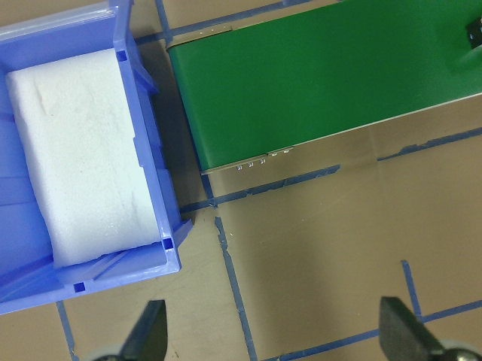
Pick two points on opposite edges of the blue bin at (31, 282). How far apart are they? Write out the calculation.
True size ≈ 31.3 cm
Opposite edges: (34, 20), (101, 289)
Size in pixels = √((101 − 34)² + (289 − 20)²) = 277 px
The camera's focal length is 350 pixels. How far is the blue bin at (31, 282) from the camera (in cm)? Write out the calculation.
Distance = focal length × true size / size in pixels = 350 × 31.3 / 277 = 39.5 cm
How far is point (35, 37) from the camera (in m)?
0.40
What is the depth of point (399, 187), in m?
0.49
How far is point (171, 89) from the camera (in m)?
0.48
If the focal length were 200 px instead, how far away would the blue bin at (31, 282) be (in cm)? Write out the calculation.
Distance = focal length × true size / size in pixels = 200 × 31.3 / 277 = 22.6 cm
